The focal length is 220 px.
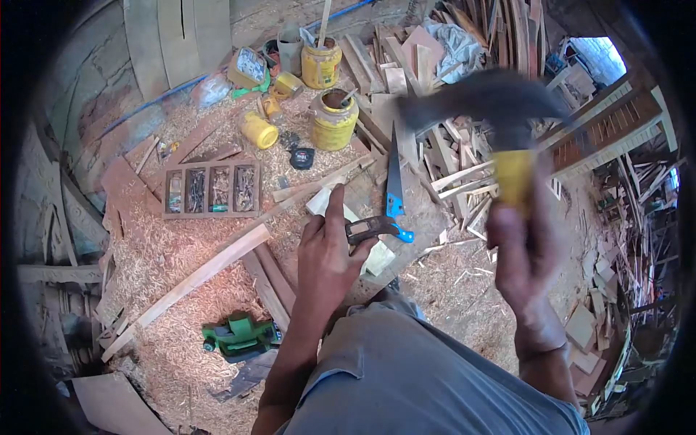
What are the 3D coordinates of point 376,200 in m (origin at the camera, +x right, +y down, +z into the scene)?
(0.073, -0.077, 0.761)

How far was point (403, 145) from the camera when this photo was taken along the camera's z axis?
106.7 centimetres

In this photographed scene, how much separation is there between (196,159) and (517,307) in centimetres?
90.7

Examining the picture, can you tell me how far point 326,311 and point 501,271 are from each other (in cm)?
21.6

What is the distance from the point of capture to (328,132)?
66.6 cm

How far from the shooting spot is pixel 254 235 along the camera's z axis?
0.572m

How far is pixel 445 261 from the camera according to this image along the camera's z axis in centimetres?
141.9

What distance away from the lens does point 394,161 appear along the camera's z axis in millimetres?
773

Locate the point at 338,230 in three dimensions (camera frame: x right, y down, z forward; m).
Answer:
(-0.021, 0.009, 0.277)

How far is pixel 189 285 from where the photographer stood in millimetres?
519

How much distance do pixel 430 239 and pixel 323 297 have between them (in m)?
0.617

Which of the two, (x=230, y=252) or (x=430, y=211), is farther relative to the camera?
(x=430, y=211)

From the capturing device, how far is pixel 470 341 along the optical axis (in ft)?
4.427

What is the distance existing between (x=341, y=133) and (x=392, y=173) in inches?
9.05

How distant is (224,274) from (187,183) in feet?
1.057

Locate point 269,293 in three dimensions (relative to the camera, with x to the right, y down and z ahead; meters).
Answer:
(-0.251, 0.207, 0.601)

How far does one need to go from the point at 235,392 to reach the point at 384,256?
753 mm

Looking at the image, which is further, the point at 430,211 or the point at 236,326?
the point at 430,211

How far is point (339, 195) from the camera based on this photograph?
0.306 meters

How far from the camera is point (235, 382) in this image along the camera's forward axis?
55.4cm
